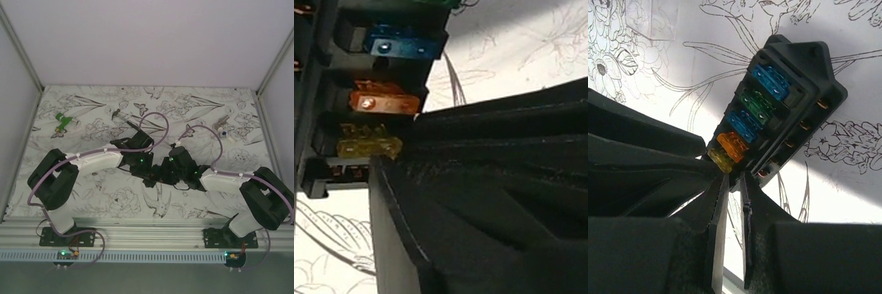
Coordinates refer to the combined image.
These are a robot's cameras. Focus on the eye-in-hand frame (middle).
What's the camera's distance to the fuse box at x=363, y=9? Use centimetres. 12.7 centimetres.
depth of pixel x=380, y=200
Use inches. 4.4 inches.
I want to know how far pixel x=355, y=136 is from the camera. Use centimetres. 14.4 centimetres.
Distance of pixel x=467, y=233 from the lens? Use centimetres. 9.0 centimetres.
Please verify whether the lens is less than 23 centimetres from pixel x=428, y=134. Yes.
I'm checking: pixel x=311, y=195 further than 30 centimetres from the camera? No.
